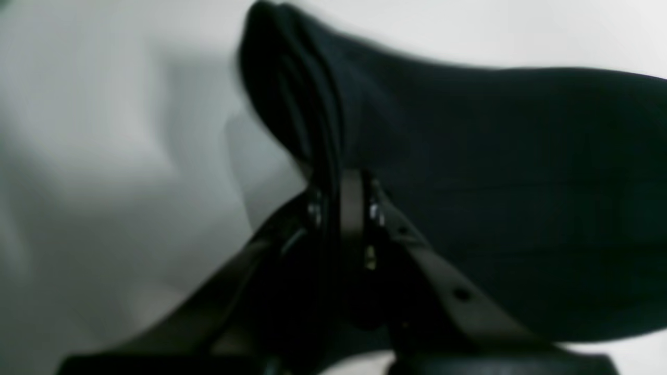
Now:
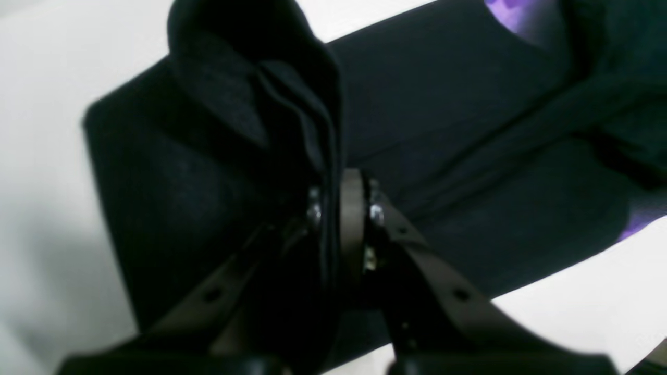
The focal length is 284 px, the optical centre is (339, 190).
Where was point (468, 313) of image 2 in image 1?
on the gripper
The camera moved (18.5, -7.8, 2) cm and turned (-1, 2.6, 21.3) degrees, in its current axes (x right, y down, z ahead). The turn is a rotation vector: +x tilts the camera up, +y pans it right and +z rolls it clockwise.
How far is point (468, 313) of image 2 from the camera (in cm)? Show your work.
Same point in image 1: it moves with the camera, so can't triangulate
Depth by eye ≈ 5.6 cm
